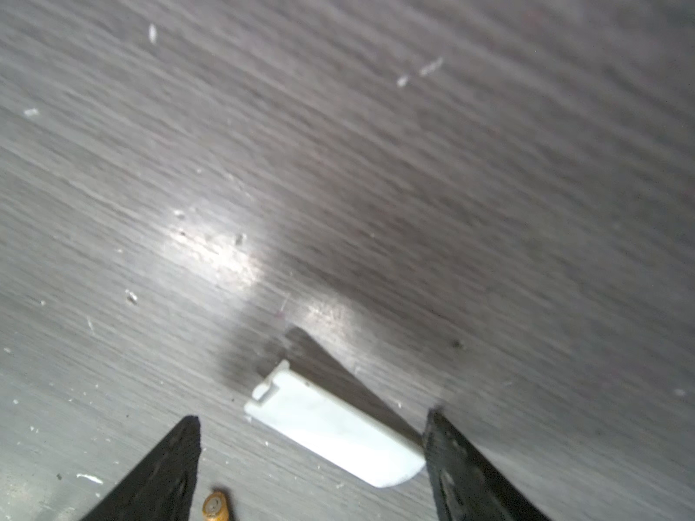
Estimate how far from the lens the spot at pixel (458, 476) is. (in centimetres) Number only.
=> 7.7
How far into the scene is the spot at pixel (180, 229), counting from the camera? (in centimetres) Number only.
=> 7.9
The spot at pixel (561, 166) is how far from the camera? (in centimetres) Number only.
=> 6.7
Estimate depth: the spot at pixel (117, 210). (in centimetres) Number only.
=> 7.8
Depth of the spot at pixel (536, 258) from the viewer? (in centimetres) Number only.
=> 7.5
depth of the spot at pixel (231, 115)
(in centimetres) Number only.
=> 6.7
